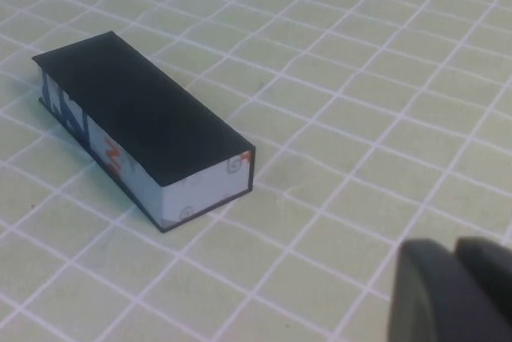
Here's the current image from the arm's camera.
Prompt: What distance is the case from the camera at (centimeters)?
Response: It's about 44.8 centimetres away.

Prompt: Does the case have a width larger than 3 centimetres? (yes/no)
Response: Yes

